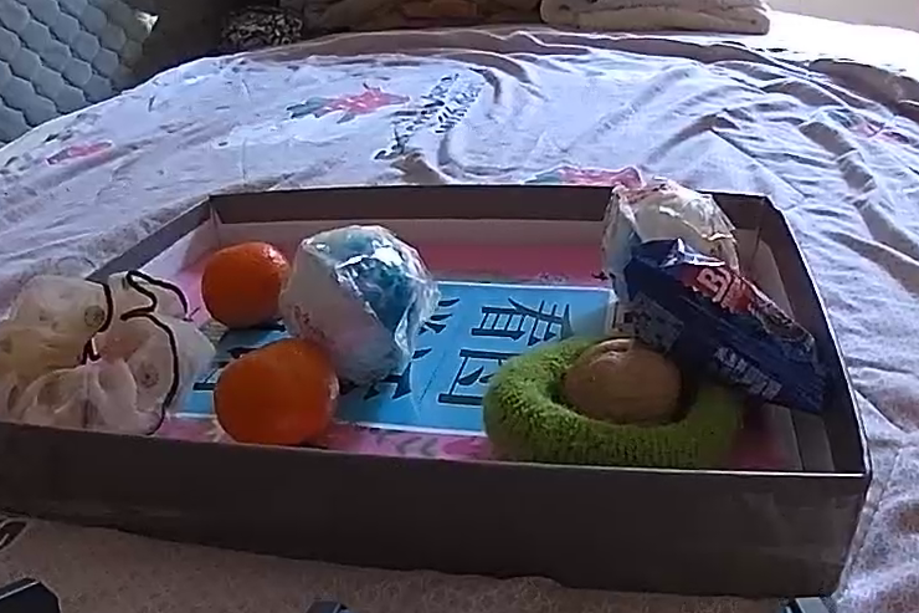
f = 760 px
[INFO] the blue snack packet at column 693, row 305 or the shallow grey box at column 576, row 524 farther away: the blue snack packet
